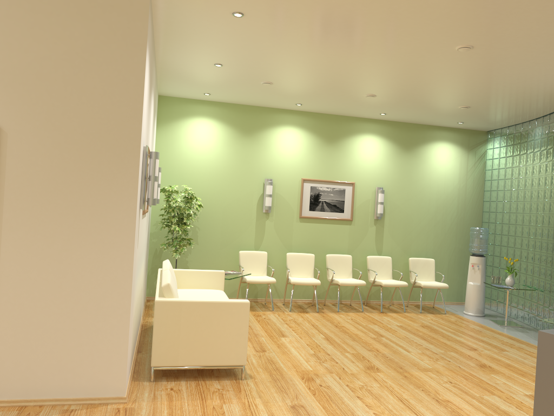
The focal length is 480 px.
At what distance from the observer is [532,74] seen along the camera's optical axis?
218 inches

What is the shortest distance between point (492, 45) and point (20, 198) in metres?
4.45

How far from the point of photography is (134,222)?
3855 millimetres

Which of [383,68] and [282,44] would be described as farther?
[383,68]

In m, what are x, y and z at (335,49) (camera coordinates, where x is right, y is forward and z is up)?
(0.62, 5.08, 1.68)

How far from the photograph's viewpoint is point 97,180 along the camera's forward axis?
3.79m

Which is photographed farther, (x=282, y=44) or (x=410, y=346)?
(x=410, y=346)

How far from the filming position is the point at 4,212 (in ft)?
11.9

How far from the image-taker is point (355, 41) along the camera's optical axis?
4.81 m

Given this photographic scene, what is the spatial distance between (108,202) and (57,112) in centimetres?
79

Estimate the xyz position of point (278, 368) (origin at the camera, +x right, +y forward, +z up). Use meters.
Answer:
(0.02, 4.92, -1.64)

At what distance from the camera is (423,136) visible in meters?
8.94

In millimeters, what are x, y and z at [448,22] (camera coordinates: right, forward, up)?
(1500, 4204, 1624)

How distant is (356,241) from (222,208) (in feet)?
8.19

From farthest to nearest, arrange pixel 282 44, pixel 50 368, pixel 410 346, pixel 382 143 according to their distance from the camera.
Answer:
pixel 382 143
pixel 410 346
pixel 282 44
pixel 50 368

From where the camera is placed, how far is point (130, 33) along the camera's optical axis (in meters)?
3.83

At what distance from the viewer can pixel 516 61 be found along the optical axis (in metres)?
5.12

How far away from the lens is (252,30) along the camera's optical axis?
469 centimetres

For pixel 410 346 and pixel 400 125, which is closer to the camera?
pixel 410 346

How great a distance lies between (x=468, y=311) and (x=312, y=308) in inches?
107

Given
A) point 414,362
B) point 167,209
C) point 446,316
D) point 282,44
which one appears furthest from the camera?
point 446,316

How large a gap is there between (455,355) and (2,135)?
5280mm

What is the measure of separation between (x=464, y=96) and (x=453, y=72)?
1.19m
